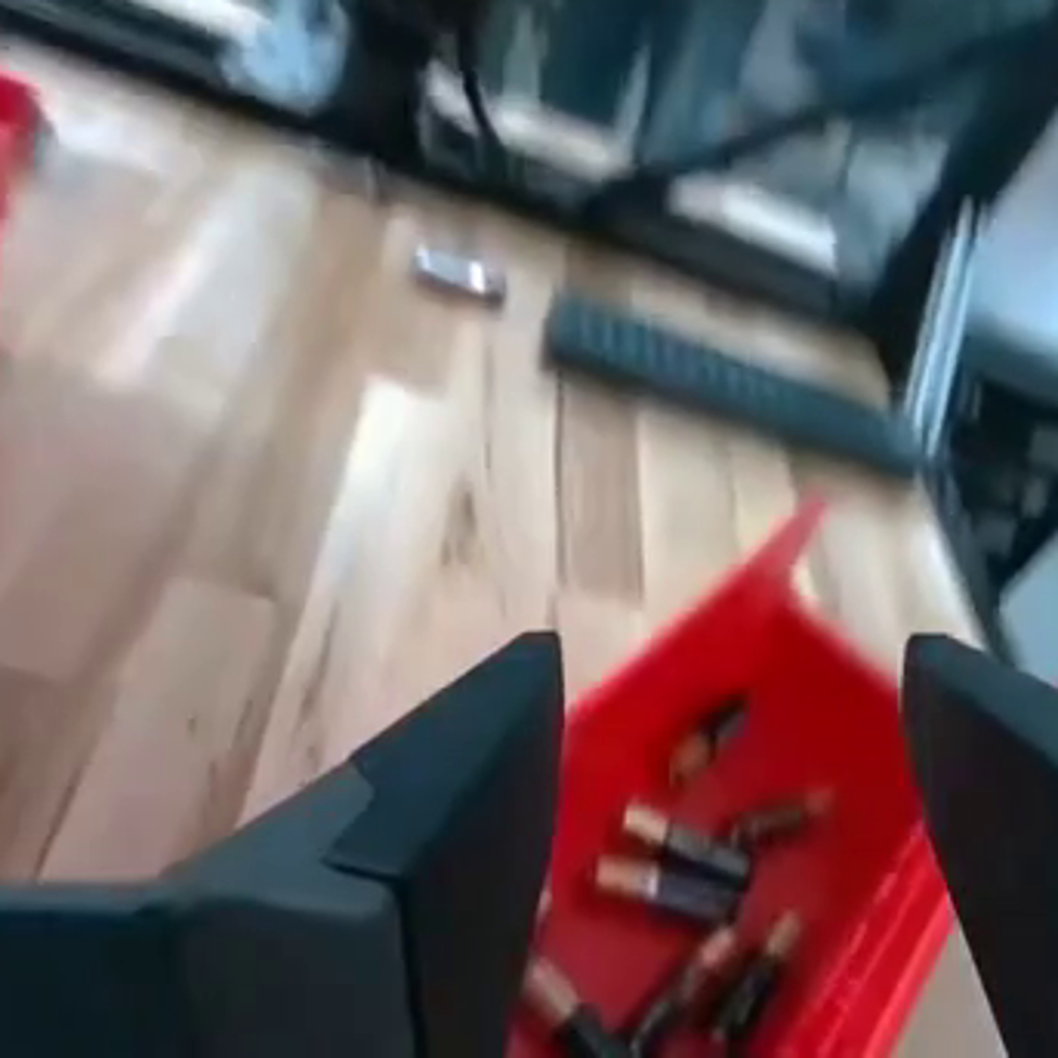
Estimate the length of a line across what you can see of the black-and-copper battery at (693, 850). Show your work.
Real size ~ 4.5 cm
Opposite edges: (625, 817), (750, 878)
Apparent size = sqrt((750 - 625)**2 + (878 - 817)**2) = 139 px
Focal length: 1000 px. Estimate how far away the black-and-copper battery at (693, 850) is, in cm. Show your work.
Depth = focal length * real size / apparent size = 1000 * 4.5 / 139 = 32.4 cm
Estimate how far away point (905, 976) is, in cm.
22.3
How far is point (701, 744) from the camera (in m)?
0.36
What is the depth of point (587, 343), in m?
0.52
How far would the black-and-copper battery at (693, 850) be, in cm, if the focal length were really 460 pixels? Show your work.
Depth = focal length * real size / apparent size = 460 * 4.5 / 139 = 14.9 cm
